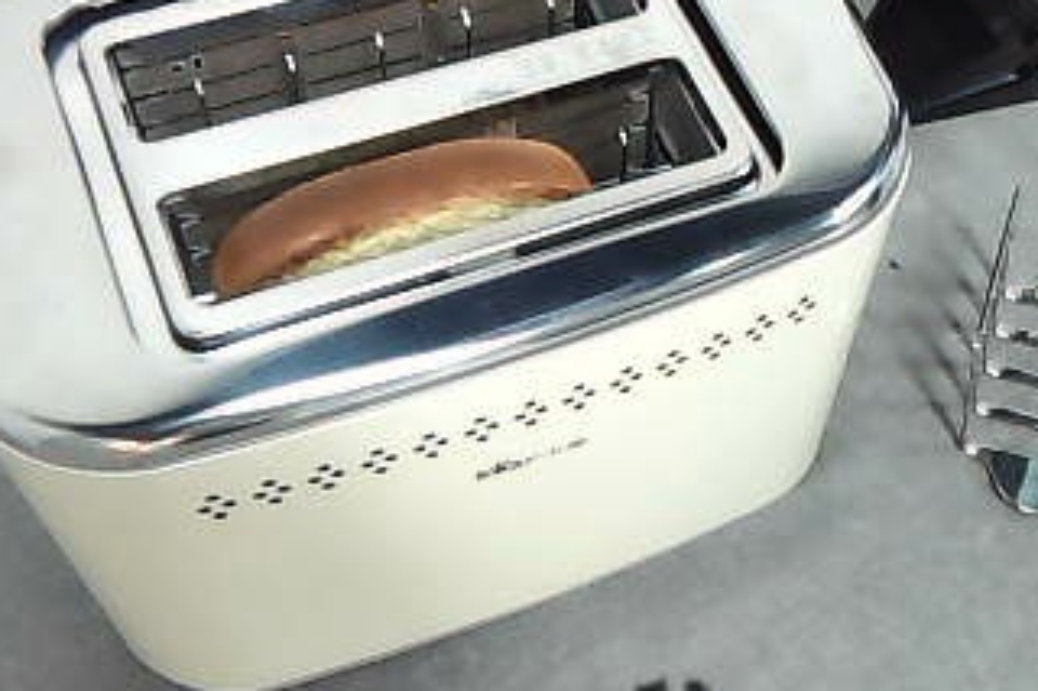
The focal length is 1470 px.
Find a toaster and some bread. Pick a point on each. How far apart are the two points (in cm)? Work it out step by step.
Toaster: at (303, 478), depth ≈ 35.5 cm
Bread: at (433, 189), depth ≈ 35.4 cm
Difference across the image ≈ 7.6 cm
Depth difference = 35.5 − 35.4 = 0.1 cm
Straight-line distance = √(difference across the image² + depth difference²) = √(7.6² + 0.1²) = 7.6 cm
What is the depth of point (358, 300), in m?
0.34
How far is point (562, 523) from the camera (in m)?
0.43
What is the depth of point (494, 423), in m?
0.37
